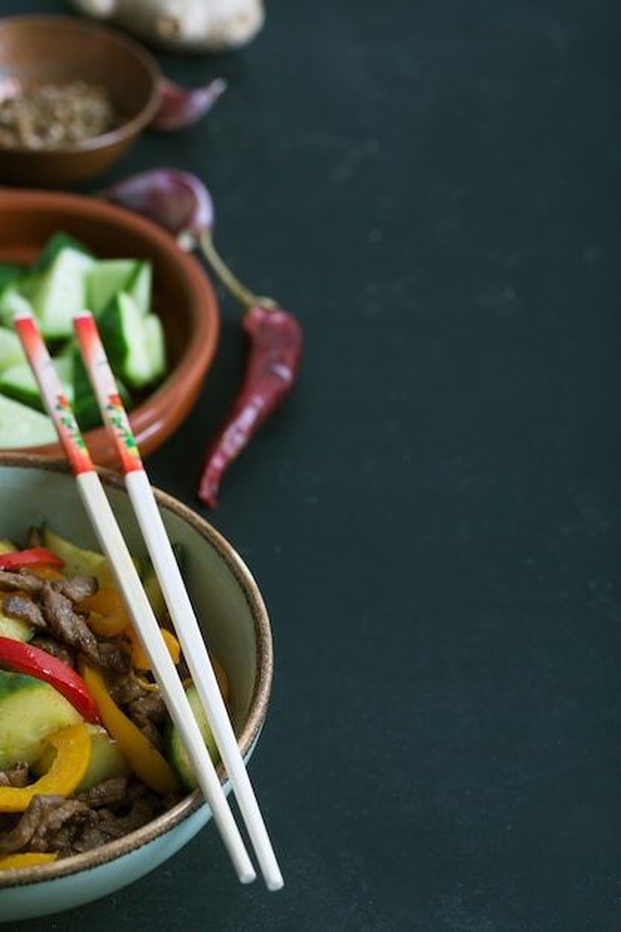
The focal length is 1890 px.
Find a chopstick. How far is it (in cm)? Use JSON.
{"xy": [172, 588], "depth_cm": 52.1}
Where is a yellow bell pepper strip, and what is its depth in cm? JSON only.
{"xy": [130, 736], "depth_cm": 51.8}
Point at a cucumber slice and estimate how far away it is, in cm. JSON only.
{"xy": [177, 742], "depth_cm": 51.0}
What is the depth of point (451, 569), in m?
0.647
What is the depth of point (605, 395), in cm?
72.1
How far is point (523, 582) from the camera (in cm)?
64.4
